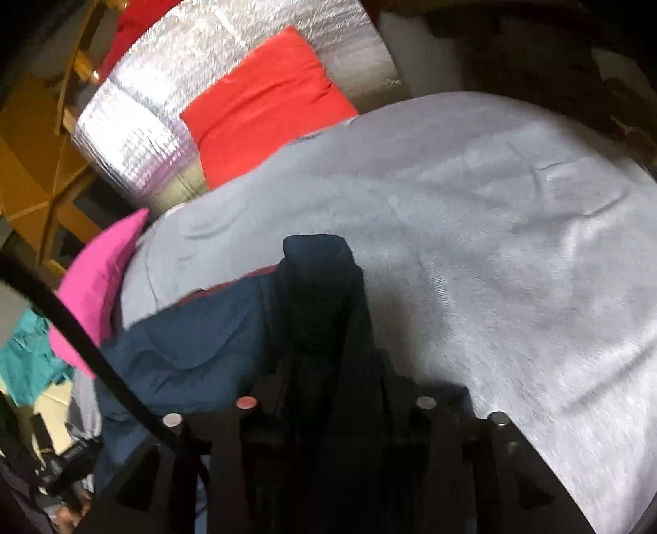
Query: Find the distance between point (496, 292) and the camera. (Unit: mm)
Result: 116 millimetres.
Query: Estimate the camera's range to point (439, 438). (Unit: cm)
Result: 5.9 centimetres.
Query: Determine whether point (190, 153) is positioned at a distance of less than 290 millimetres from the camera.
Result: No.
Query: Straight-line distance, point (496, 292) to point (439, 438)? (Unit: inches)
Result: 3.6 inches.
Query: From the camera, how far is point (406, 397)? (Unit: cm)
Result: 8.6 centimetres.
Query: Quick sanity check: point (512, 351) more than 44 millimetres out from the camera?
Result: Yes.
